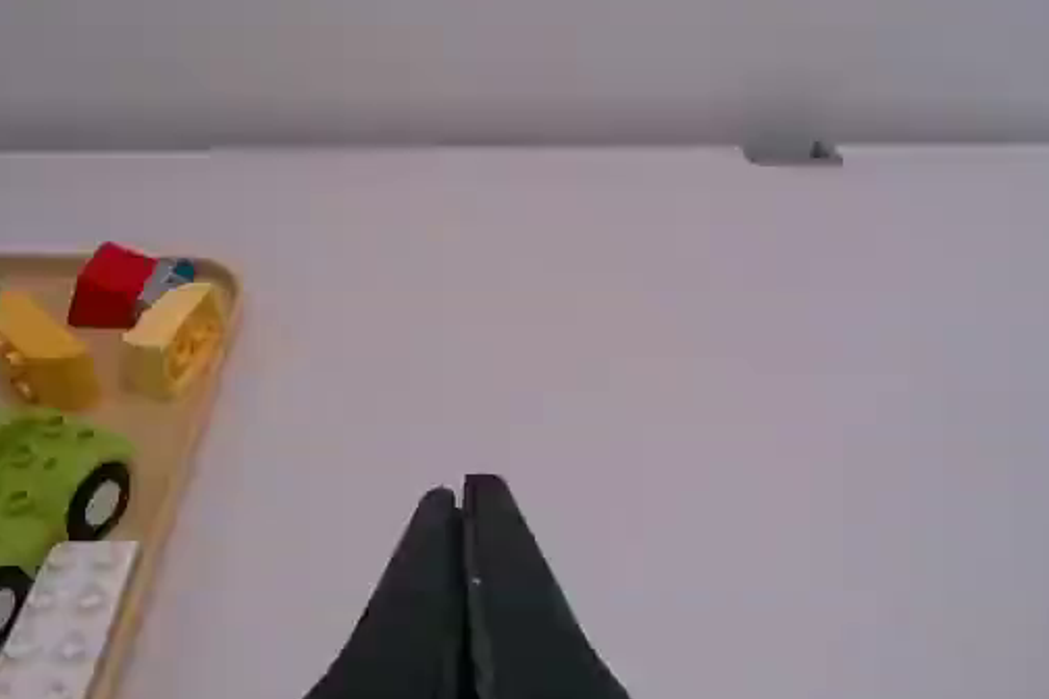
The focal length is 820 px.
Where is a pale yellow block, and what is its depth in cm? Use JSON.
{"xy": [175, 338], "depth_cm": 35.2}
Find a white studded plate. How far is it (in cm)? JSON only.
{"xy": [55, 631], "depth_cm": 25.9}
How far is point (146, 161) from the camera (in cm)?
54.8
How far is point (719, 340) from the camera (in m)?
0.40
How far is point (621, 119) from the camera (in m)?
0.59
